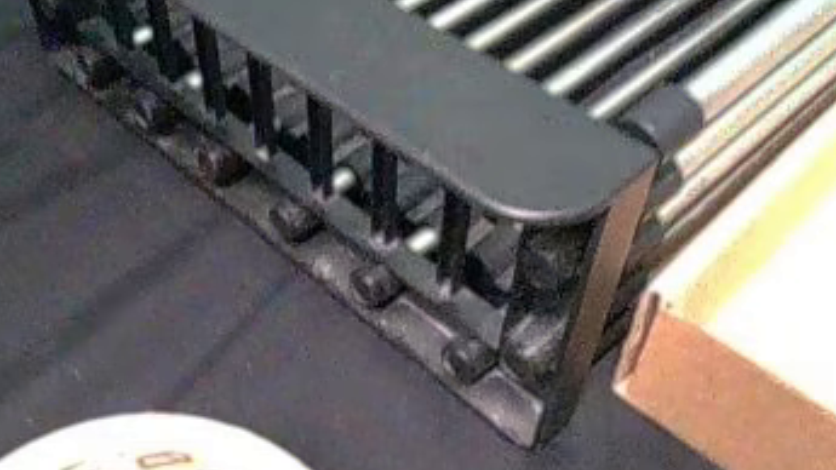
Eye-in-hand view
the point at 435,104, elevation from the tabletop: 88 millimeters.
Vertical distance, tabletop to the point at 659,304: 36 millimeters.
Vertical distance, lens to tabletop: 196 millimeters.
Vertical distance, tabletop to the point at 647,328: 28 millimeters.
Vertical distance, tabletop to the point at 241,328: 0 millimeters.
